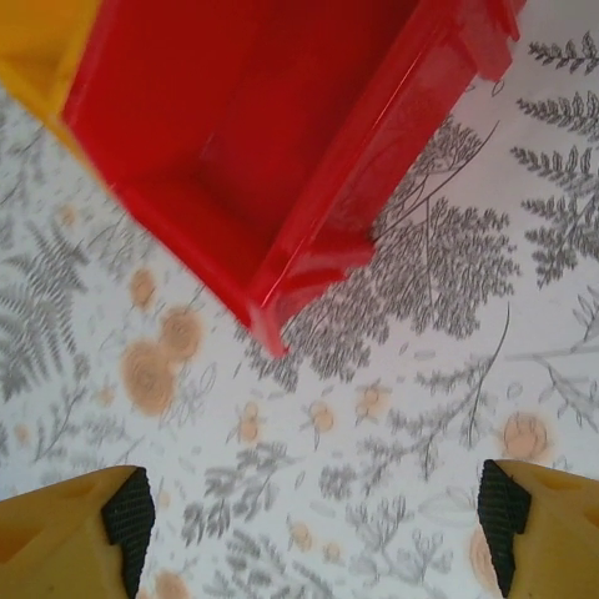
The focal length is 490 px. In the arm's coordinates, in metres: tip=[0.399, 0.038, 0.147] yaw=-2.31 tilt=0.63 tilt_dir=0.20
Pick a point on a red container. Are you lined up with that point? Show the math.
Red container: pixel (253, 127)
Spot straight below the gripper: (468, 358)
Gap right in the picture ≈ -0.103 m
Gap up in the picture ≈ 0.109 m
Picture right, in the arm's axes = (cos(yaw), sin(yaw)) = (cos(-2.31), sin(-2.31)) = (-0.674, -0.739)
Picture up, in the arm's axes = (-sin(yaw), cos(yaw)) = (0.739, -0.674)
Move = gap right · picture right + gap up · picture up = -0.103 · (-0.674, -0.739) + 0.109 · (0.739, -0.674) = (0.150, 0.003) m
Target = tip + move = (0.399, 0.038) + (0.150, 0.003) = (0.549, 0.041) m
Length of the move = √(0.150² + 0.003²) = 0.150 m
Lined up (within 0.02 m)? 0.150 ≥ 0.02, so no
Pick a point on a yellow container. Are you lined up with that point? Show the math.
Yellow container: pixel (29, 40)
Spot straight below the gripper: (468, 358)
Gap right in the picture ≈ -0.230 m
Gap up in the picture ≈ 0.168 m
Picture right, in the arm's axes = (cos(yaw), sin(yaw)) = (cos(-2.31), sin(-2.31)) = (-0.674, -0.739)
Picture up, in the arm's axes = (-sin(yaw), cos(yaw)) = (0.739, -0.674)
Move = gap right · picture right + gap up · picture up = -0.230 · (-0.674, -0.739) + 0.168 · (0.739, -0.674) = (0.279, 0.057) m
Target = tip + move = (0.399, 0.038) + (0.279, 0.057) = (0.678, 0.095) m
Length of the move = √(0.279² + 0.057²) = 0.285 m
Lined up (within 0.02 m)? 0.285 ≥ 0.02, so no
